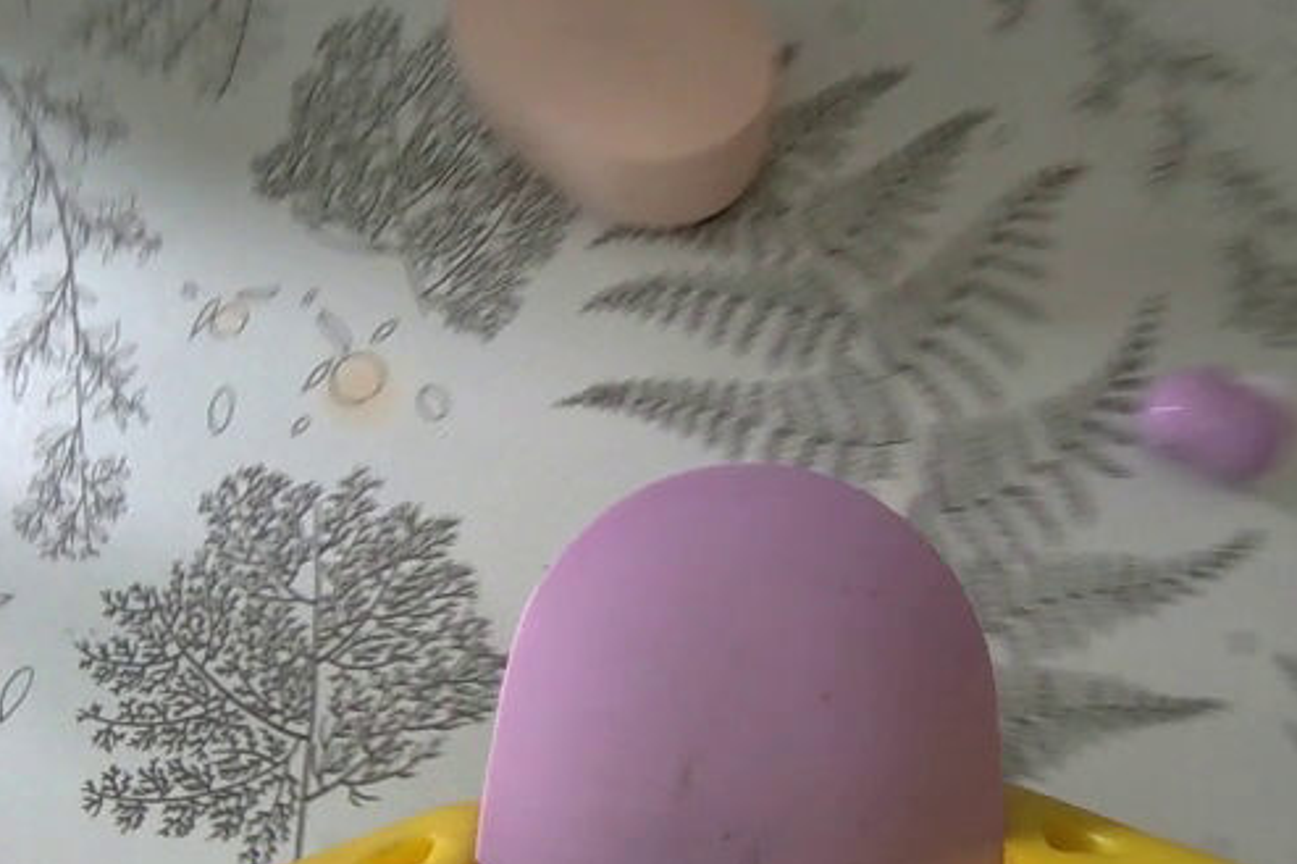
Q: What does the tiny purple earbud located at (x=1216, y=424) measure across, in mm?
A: 22 mm
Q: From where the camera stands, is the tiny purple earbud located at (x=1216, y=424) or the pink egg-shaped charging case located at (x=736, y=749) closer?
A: The pink egg-shaped charging case
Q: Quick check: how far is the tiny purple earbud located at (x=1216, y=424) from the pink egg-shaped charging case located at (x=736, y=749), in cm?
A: 11.1 cm
